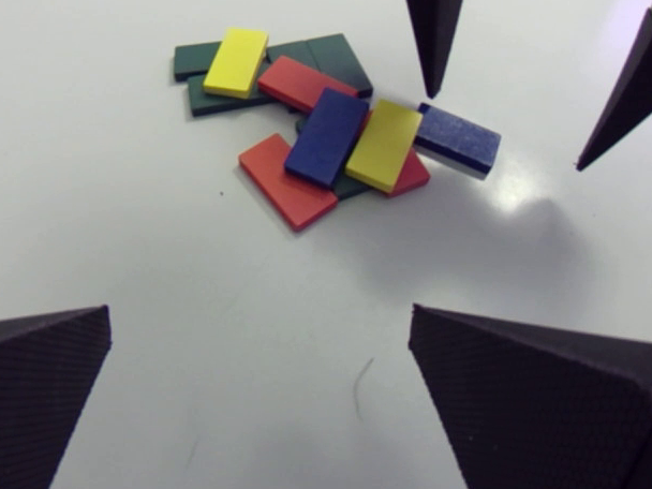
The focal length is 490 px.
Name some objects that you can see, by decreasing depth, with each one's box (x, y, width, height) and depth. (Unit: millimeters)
dark green block: [173, 42, 47, 40], 238 mm
dark green block: [307, 34, 65, 64], 234 mm
yellow block: [203, 28, 65, 71], 224 mm
dark green block: [187, 74, 88, 43], 223 mm
red block: [257, 56, 99, 58], 220 mm
blue block: [415, 103, 86, 72], 206 mm
red block: [386, 149, 44, 48], 198 mm
yellow block: [345, 100, 78, 93], 196 mm
blue block: [285, 89, 83, 100], 196 mm
red block: [239, 134, 99, 97], 194 mm

